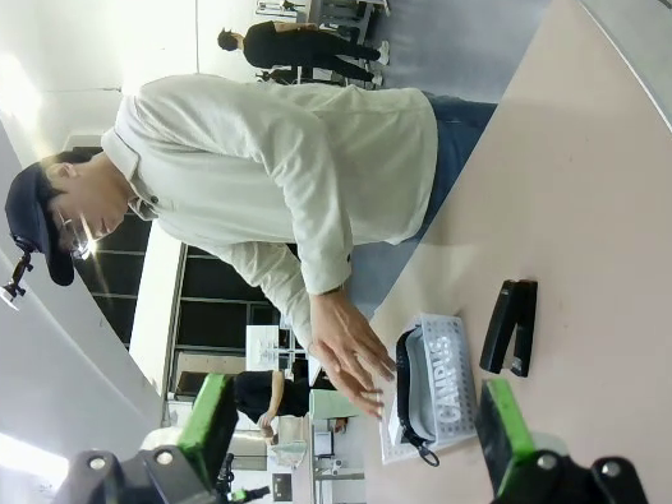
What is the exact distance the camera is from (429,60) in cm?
313.8

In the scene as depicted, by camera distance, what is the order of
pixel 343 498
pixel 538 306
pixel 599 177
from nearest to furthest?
pixel 599 177 → pixel 538 306 → pixel 343 498

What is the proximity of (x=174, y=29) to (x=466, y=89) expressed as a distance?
3.14m

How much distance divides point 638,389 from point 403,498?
0.73 m

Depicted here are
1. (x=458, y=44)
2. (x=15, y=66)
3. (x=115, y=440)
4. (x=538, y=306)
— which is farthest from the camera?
(x=15, y=66)

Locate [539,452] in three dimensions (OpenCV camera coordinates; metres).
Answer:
(0.049, 0.049, 0.097)

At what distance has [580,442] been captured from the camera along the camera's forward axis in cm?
40.6

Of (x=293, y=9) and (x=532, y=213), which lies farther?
(x=293, y=9)

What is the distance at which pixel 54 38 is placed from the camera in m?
3.79

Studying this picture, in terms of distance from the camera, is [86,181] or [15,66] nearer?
[86,181]

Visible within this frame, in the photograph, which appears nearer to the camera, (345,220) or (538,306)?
(538,306)

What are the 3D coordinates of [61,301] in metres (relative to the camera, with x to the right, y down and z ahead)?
(-1.842, 0.344, 2.713)

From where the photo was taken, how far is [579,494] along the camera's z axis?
0.282ft

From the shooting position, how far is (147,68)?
4378 millimetres

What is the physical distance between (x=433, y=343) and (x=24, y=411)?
2609 millimetres

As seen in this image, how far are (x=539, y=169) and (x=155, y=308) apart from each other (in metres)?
5.22

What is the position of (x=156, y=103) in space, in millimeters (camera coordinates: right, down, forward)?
(-323, -266, 758)

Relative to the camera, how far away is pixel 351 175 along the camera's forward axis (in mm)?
869

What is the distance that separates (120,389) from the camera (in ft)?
12.27

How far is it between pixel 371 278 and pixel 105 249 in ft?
11.22

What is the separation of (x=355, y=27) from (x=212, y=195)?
166.36 inches

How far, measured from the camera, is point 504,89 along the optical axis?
2133mm

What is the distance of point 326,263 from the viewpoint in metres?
0.76
